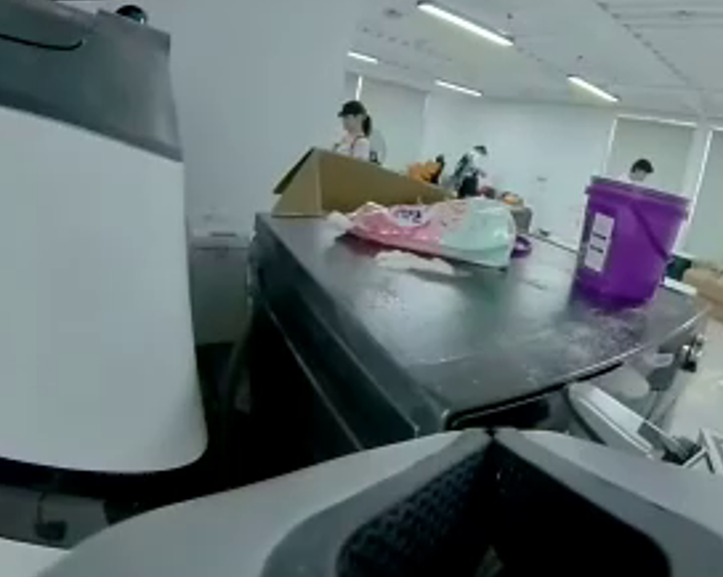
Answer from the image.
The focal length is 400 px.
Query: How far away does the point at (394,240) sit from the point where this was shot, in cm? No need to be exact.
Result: 57 centimeters
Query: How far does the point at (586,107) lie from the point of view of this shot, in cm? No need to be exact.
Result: 340 centimeters
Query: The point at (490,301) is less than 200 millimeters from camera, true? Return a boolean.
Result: false
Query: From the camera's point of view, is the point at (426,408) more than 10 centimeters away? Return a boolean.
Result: true
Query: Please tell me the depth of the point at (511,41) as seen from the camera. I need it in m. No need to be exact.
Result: 3.14 meters
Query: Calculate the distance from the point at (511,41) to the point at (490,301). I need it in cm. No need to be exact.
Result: 376 centimeters
